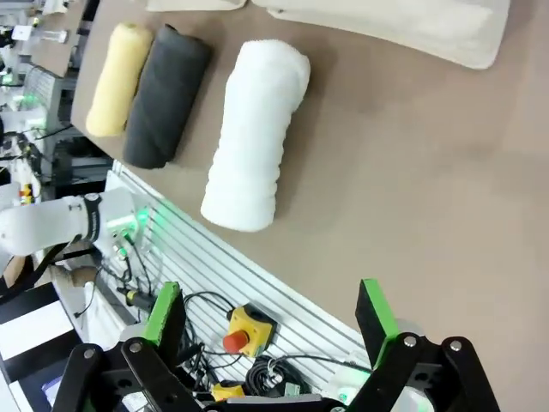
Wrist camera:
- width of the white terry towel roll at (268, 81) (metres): 0.07
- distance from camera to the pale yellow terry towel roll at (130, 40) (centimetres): 44
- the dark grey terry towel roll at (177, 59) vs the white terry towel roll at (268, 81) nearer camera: white terry towel roll
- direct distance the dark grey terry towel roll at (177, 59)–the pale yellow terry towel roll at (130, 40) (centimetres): 16
